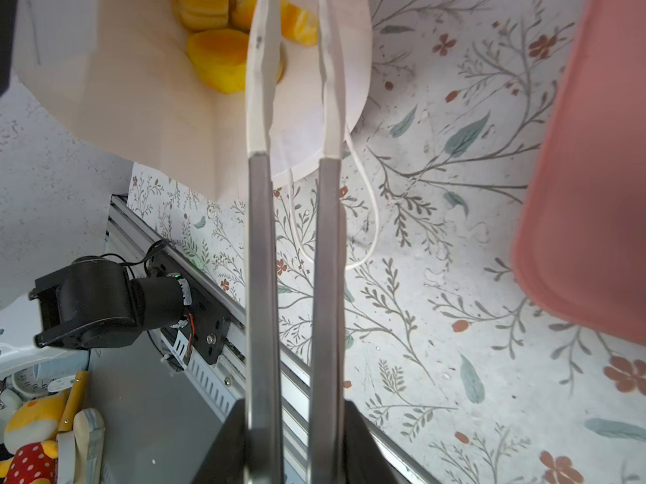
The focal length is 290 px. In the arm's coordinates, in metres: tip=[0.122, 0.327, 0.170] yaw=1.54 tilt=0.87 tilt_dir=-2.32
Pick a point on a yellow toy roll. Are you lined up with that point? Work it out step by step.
Yellow toy roll: at (218, 63)
Going straight down, the gripper lands at: (433, 338)
Offset right in the image ≈ -0.158 m
Offset up in the image ≈ 0.224 m
Image right, in the arm's axes = (cos(yaw), sin(yaw)) = (cos(1.54), sin(1.54)) = (0.031, 1.000)
Image up, in the arm's axes = (-sin(yaw), cos(yaw)) = (-1.000, 0.031)
Move = offset right * image right + offset up * image up = -0.158 * (0.031, 1.000) + 0.224 * (-1.000, 0.031) = (-0.229, -0.151) m
Target = tip + move = (0.122, 0.327) + (-0.229, -0.151) = (-0.107, 0.176) m
Length of the move = sqrt((-0.229)^2 + (-0.151)^2) = 0.274 m
Lined up (within 0.02 m)? 0.274 >= 0.02, so no
